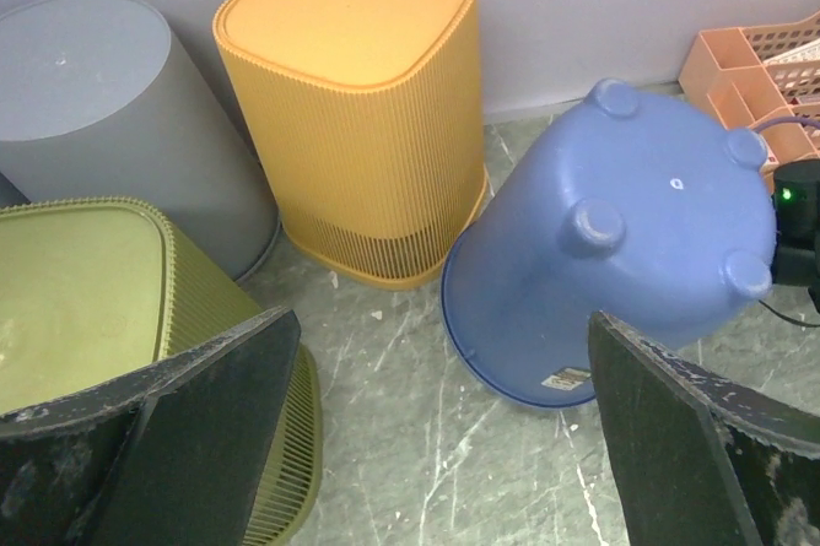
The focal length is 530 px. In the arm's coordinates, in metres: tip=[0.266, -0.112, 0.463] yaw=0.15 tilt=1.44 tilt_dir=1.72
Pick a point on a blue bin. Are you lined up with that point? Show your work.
Blue bin: pixel (627, 254)
Spot straight below the gripper: (453, 506)
Offset right in the image ≈ 0.102 m
Offset up in the image ≈ 0.099 m
Image right, in the arm's axes = (cos(yaw), sin(yaw)) = (cos(0.15), sin(0.15)) = (0.989, 0.149)
Image up, in the arm's axes = (-sin(yaw), cos(yaw)) = (-0.149, 0.989)
Move = offset right × image right + offset up × image up = 0.102 × (0.989, 0.149) + 0.099 × (-0.149, 0.989) = (0.086, 0.113) m
New position = tip + move = (0.266, -0.112) + (0.086, 0.113) = (0.352, 0.001) m
Length of the move = √(0.086² + 0.113²) = 0.142 m
Lined up (within 0.02 m)? 0.142 ≥ 0.02, so no
